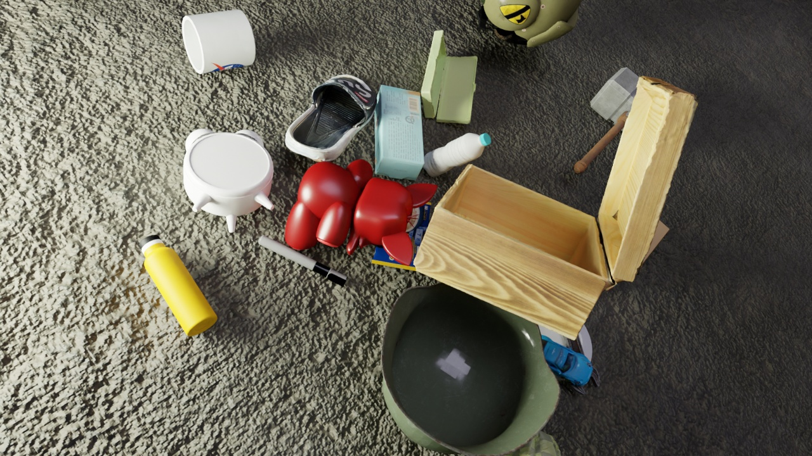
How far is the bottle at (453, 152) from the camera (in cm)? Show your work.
Edges: (424, 169), (490, 136)
Actual size parallel to the image plane: about 12.4 cm
Size in the image = sqrt((490 - 424)^2 + (169 - 136)^2) = 74 px
Focal length: about 580 px
Depth = focal length * actual size / size in the image = 580 * 12.4 / 74 = 97.2 cm
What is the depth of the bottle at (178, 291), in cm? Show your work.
Edges: (145, 236), (205, 331)
Actual size parallel to the image plane: about 14.6 cm
Size in the image = sqrt((205 - 145)^2 + (331 - 236)^2) = 112 px
Depth = focal length * actual size / size in the image = 580 * 14.6 / 112 = 75.6 cm
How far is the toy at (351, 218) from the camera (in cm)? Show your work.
Edges: (289, 212), (413, 254)
Actual size parallel to the image plane: about 19.3 cm
Size in the image = sqrt((413 - 289)^2 + (254 - 212)^2) = 131 px
Depth = focal length * actual size / size in the image = 580 * 19.3 / 131 = 85.5 cm
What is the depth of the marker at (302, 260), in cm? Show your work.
Edges: (259, 238), (346, 282)
Actual size parallel to the image plane: about 14.4 cm
Size in the image = sqrt((346 - 259)^2 + (282 - 238)^2) = 97 px
Depth = focal length * actual size / size in the image = 580 * 14.4 / 97 = 86.1 cm
